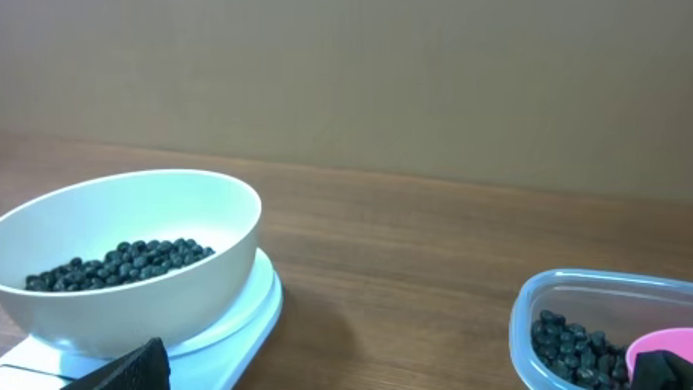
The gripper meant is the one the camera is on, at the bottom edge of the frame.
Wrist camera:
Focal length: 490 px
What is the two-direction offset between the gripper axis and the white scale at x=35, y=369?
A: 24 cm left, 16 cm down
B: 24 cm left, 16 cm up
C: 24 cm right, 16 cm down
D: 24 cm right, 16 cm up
A
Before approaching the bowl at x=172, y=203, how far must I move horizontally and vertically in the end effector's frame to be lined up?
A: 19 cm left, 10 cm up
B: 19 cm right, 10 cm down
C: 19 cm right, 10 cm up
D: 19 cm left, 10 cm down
D
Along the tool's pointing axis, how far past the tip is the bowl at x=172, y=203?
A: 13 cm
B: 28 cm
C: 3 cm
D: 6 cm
B
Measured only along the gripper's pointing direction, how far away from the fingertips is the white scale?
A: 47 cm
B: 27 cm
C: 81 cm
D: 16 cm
D
